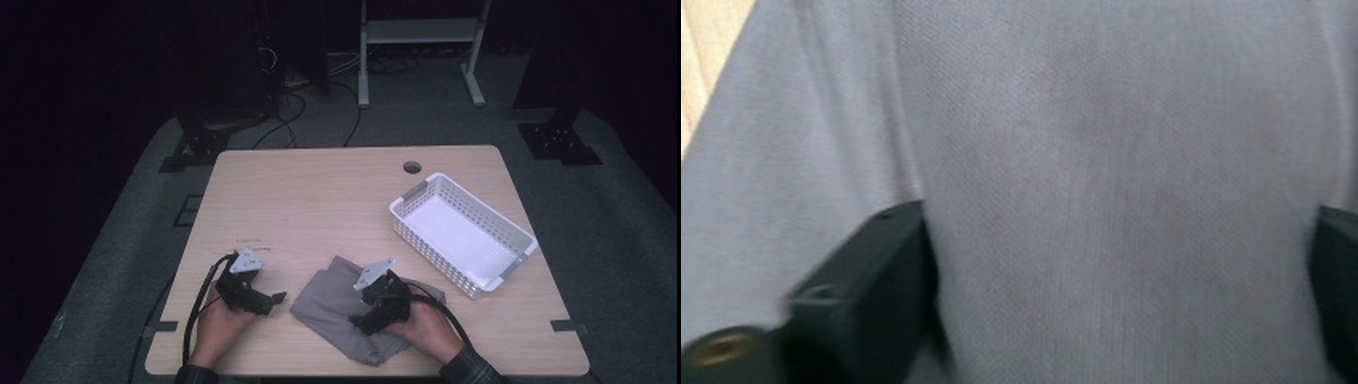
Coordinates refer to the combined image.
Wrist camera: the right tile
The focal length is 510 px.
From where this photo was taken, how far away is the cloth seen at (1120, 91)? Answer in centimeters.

The depth is 9.2 cm.

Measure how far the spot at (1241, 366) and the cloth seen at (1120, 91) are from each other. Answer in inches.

Best guess: 2.0 in.

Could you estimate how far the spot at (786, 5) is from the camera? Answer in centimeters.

Approximately 11.5 cm.

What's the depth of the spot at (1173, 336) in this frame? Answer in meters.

About 0.079 m from the camera.

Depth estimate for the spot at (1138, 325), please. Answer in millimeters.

80 mm, roughly.

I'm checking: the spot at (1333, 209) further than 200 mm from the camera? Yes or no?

No.

